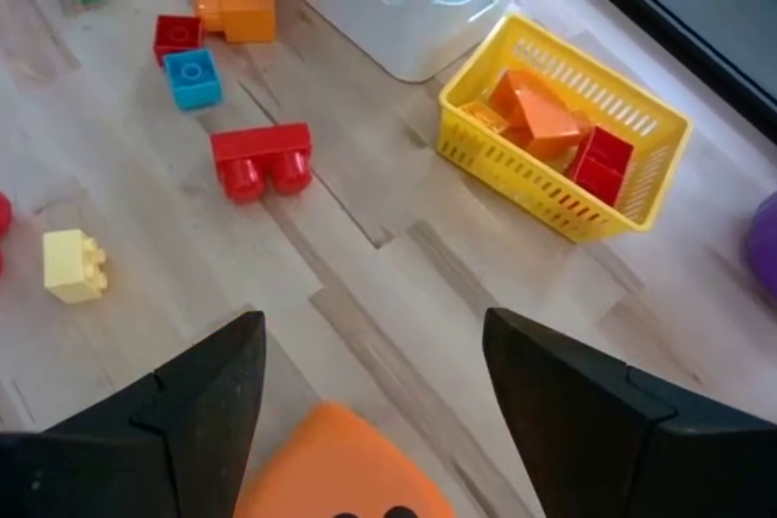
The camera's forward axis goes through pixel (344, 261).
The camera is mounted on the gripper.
Q: Where in 3D space is the orange dotted die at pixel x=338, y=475, relative to the camera? Use the camera axes x right, y down, z forward and give the answer in millimeters.
A: [-1, 86, 185]
